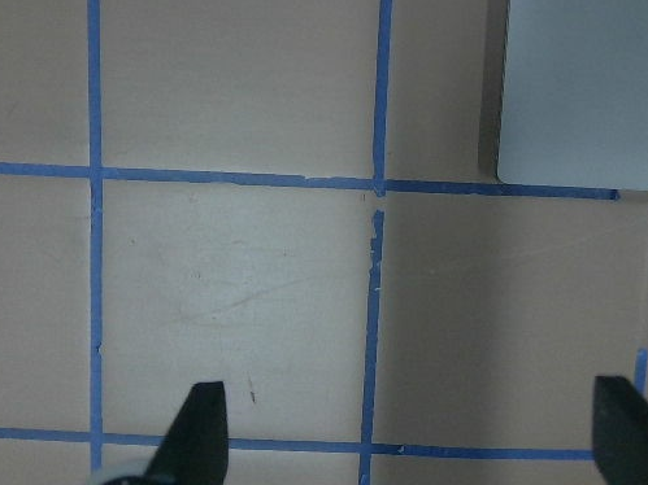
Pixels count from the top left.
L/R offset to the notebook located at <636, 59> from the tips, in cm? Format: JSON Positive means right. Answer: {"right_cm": 21.5}
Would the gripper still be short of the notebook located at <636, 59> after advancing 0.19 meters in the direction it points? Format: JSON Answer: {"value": true}
